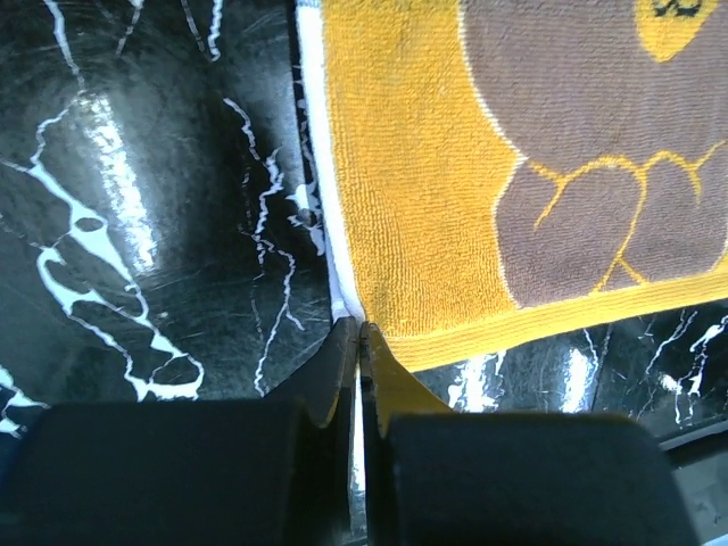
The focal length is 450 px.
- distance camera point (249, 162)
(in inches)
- Approximately 5.5 inches
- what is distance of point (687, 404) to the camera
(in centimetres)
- Approximately 27.7 centimetres
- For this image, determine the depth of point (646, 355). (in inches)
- Approximately 9.5 inches
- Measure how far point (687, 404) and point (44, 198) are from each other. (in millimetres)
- Approximately 348 millimetres
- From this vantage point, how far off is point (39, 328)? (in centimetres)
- Approximately 14.3 centimetres
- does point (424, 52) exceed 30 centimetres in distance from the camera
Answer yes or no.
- No
